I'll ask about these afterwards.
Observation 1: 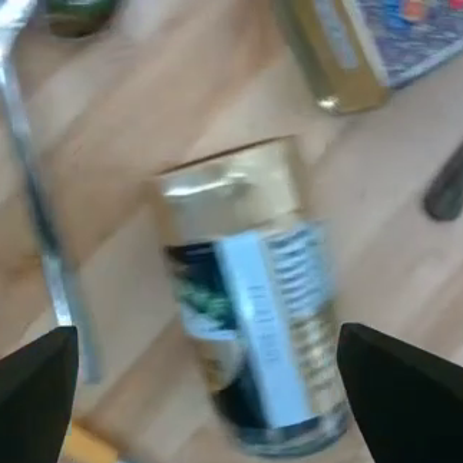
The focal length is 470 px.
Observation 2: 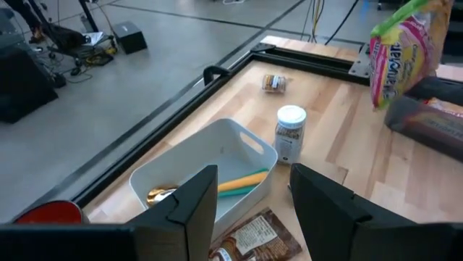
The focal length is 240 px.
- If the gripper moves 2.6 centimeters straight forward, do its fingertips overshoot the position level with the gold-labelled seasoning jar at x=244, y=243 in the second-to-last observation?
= No
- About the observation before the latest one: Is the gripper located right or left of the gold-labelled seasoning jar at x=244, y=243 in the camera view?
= left
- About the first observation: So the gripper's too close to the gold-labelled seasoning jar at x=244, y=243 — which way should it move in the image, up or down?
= down
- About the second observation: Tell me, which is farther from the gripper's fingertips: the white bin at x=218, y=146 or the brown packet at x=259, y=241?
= white bin
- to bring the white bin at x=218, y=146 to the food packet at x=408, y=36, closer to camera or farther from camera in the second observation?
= closer
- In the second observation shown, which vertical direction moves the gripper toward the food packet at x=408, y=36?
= up
